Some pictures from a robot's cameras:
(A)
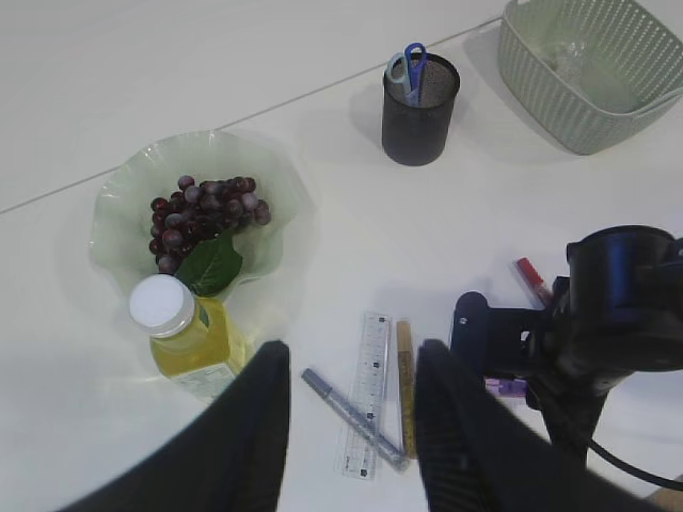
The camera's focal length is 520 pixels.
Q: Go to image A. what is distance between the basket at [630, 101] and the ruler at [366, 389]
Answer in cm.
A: 48.1 cm
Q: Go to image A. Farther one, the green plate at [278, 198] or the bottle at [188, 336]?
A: the green plate
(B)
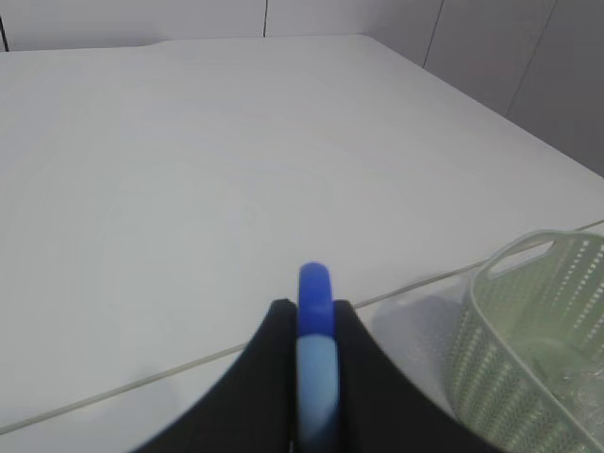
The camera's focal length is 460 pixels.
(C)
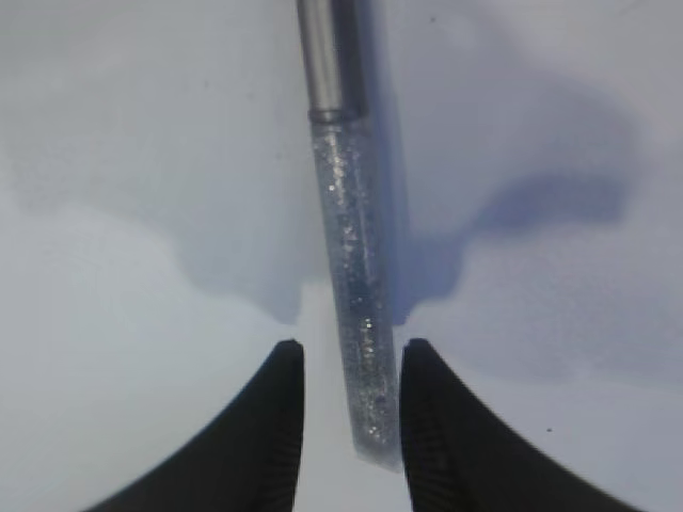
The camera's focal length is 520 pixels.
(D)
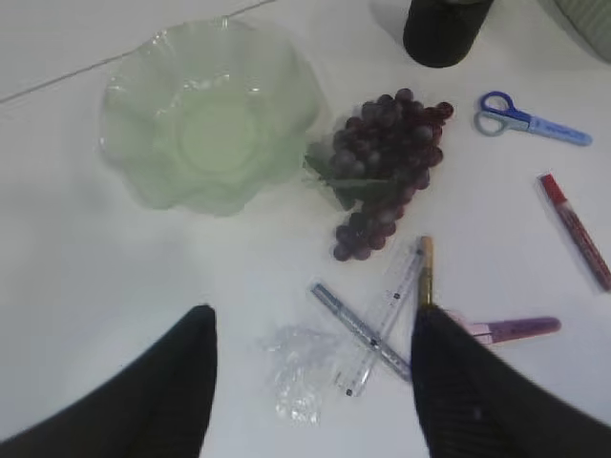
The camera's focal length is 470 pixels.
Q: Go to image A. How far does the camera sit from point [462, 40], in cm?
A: 73.2 cm
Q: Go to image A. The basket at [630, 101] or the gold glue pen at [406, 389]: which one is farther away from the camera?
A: the basket
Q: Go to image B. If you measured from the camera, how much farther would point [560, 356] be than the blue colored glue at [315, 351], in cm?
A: 25.0 cm
